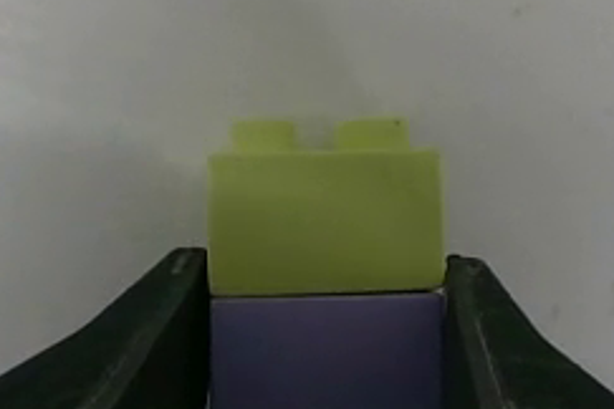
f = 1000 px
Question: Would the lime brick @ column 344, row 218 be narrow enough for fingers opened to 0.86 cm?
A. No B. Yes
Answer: A

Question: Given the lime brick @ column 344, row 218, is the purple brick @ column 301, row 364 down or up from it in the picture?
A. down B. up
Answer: A

